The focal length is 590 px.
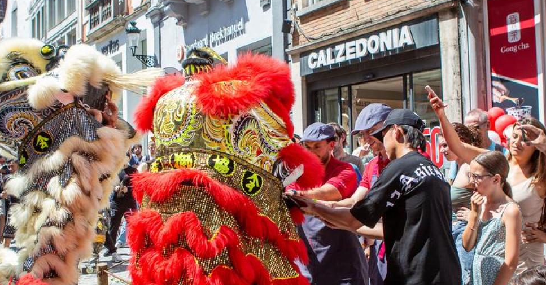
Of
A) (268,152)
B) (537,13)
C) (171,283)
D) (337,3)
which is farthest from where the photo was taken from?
(337,3)

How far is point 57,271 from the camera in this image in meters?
2.27

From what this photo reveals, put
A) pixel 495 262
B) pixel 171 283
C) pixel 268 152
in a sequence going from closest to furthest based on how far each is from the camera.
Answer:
pixel 171 283 < pixel 268 152 < pixel 495 262

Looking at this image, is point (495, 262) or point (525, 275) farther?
point (495, 262)

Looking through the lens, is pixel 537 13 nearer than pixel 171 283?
No

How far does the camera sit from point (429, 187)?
2.92 metres

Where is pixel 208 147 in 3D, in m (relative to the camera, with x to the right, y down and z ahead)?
(-0.23, 0.02, 2.09)

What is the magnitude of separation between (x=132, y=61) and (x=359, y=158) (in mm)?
13753

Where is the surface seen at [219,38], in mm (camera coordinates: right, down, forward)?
(-1269, -2503, 14271)

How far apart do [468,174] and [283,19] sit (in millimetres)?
8532

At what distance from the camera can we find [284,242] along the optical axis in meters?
2.08

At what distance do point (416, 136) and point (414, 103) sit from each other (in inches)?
267

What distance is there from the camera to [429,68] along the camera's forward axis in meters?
9.31

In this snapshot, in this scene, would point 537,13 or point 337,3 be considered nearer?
point 537,13

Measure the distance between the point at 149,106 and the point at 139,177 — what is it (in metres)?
0.39

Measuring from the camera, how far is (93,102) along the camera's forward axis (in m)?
2.65

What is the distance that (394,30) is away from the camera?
9591mm

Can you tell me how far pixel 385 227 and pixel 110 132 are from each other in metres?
1.46

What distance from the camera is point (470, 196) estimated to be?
4.30 meters

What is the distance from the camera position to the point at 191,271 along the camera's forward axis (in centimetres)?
183

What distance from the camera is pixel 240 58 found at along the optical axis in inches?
87.9

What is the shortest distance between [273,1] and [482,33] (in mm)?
5039

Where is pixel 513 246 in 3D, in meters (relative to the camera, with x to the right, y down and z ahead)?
(1.33, 0.57, 3.27)
